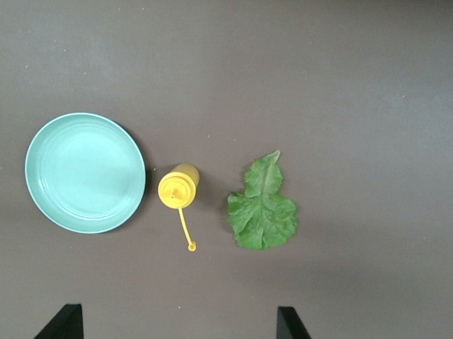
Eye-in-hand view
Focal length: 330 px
Measured at the fingertips, my distance to the mint-green plate @ x=85, y=170 is 44 cm.
To point straight at the yellow squeeze bottle @ x=179, y=184, the robot's hand shifts in its camera picture up.
The sideways correction needed to align the end effector with the leaf @ x=262, y=215 is 11 cm to the right.
Measured from the camera, the leaf @ x=262, y=215 is 56 cm away.
